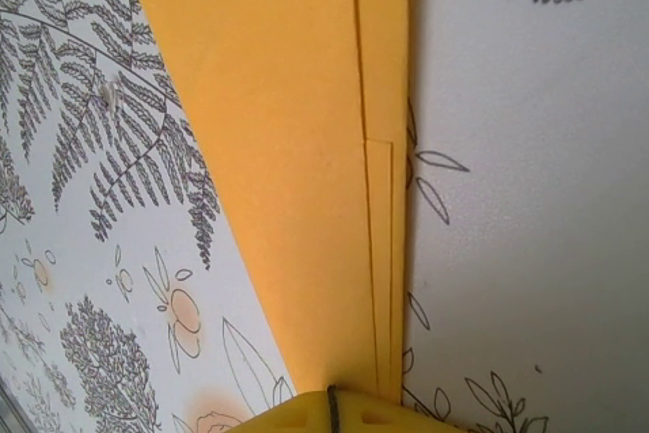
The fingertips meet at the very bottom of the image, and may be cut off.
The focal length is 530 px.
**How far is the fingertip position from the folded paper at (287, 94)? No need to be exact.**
2 in

